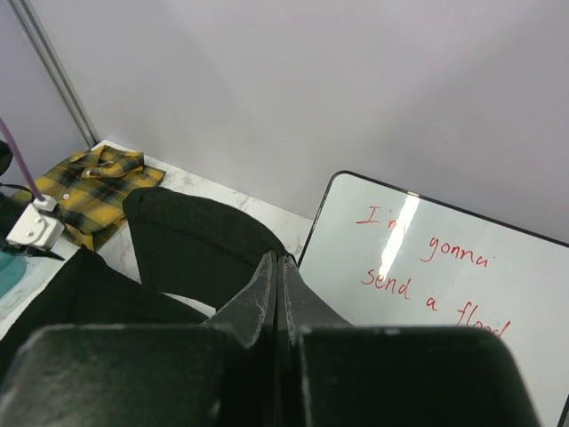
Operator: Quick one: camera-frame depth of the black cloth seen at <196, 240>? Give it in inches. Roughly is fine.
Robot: roughly 8 in
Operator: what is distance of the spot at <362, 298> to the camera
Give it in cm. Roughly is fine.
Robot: roughly 55 cm
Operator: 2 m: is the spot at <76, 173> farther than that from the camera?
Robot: no
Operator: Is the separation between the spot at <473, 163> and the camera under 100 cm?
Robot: yes
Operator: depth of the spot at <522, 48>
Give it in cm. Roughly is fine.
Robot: roughly 38 cm
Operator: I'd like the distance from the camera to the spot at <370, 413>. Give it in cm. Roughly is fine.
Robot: roughly 3 cm
